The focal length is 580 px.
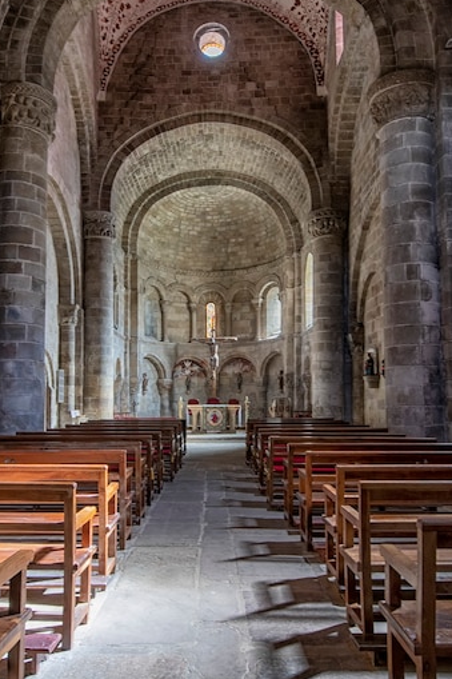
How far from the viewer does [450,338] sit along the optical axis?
370 inches

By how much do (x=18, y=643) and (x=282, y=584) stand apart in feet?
7.71

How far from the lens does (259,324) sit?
87.2 feet

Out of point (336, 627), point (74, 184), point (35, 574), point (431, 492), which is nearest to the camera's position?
point (431, 492)

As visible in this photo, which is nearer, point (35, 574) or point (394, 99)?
point (35, 574)

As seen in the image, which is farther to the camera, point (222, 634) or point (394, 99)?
point (394, 99)

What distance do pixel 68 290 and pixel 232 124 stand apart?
23.8 feet

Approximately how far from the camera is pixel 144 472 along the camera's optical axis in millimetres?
7475

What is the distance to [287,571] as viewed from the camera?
4681mm

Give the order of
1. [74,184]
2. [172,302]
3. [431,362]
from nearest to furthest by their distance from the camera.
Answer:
1. [431,362]
2. [74,184]
3. [172,302]

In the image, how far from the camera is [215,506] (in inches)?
297

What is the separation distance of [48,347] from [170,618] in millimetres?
12320

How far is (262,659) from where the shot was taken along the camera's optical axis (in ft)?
10.2

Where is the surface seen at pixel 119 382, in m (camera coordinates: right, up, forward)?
(-4.03, -1.62, 21.79)

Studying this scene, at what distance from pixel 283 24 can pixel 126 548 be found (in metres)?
17.5

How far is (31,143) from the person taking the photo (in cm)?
1023

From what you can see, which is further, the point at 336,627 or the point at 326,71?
the point at 326,71

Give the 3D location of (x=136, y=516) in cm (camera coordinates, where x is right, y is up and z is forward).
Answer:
(-102, -203, 655)

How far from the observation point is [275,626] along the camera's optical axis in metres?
3.56

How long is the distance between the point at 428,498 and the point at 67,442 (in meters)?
5.32

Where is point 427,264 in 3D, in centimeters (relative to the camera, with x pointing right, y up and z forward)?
(332, 123, 967)

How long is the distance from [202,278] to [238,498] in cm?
2033

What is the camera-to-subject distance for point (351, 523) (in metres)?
3.84
